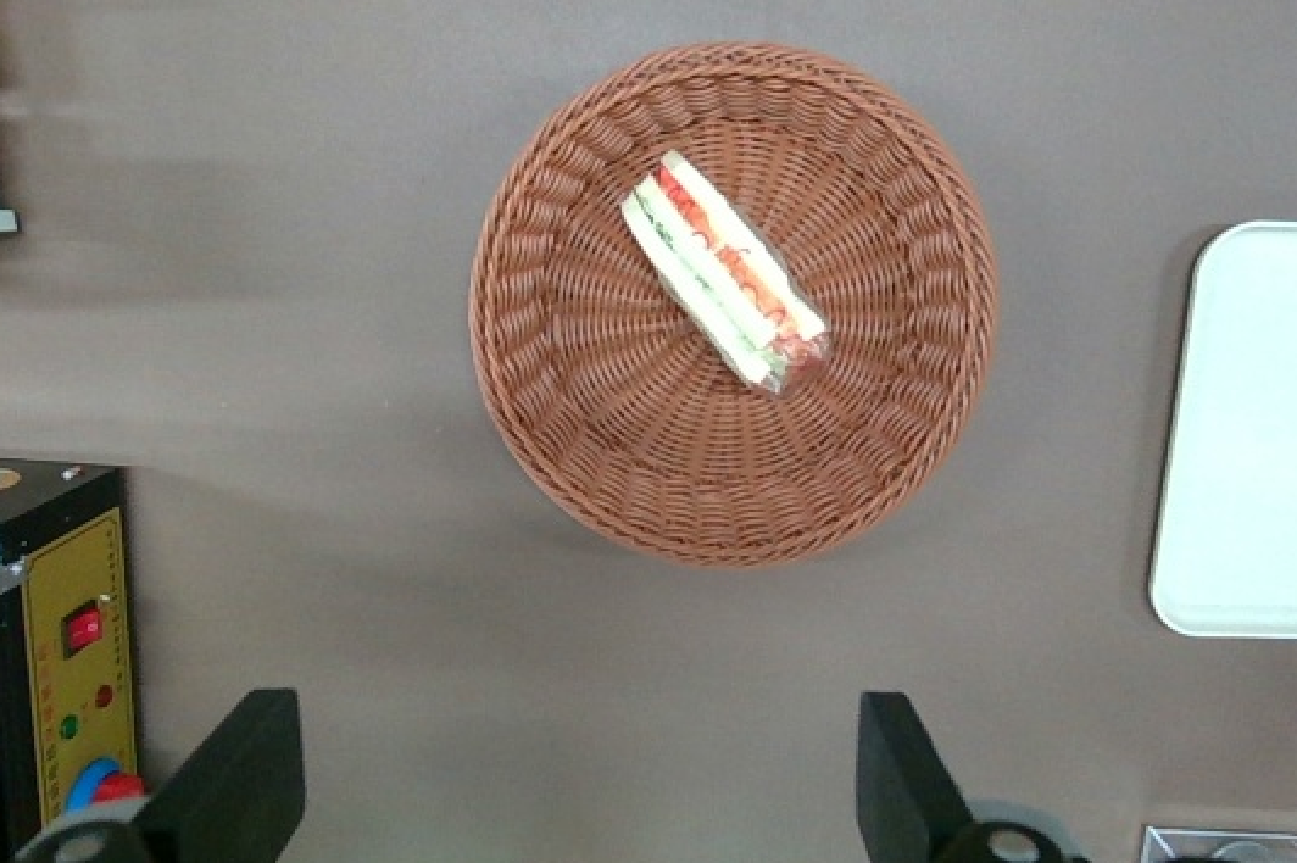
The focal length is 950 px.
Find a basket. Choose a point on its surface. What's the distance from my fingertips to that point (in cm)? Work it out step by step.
Where the fingertips would meet: at (587, 705), depth ≈ 16.3 cm
Basket: at (605, 440), depth ≈ 58.3 cm
Ahead = object depth - fingertip depth = 58.3 - 16.3 = 42.0 cm
Right of the fingertips ≈ -2.0 cm
Down from the fingertips ≈ -2.9 cm
Distance = √(ahead² + right² + down²) = √(42.0² + (-2.0)² + (-2.9)²) = 42.1 cm
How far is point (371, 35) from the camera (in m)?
0.55
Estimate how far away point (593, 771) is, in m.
0.65
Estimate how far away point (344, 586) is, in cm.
62.4
